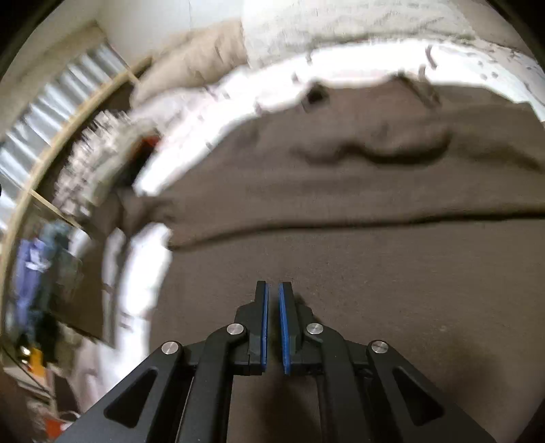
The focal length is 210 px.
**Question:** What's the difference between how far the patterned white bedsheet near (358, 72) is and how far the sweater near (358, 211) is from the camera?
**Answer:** ~112 millimeters

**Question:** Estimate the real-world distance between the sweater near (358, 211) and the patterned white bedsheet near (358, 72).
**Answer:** ~282 millimeters

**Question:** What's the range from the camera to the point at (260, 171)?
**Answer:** ~207 millimeters

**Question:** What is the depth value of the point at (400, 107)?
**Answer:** ~155 millimeters

